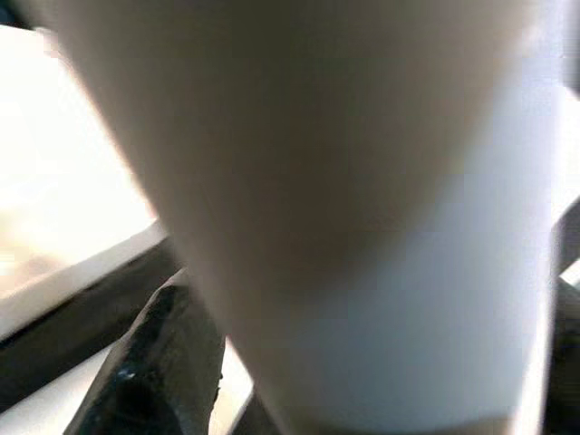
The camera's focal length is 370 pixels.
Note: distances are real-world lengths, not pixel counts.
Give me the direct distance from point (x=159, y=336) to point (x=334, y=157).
4.4 cm

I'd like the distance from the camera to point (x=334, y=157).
4.7 cm

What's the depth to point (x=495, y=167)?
5.9 cm

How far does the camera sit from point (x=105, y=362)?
6.5 cm

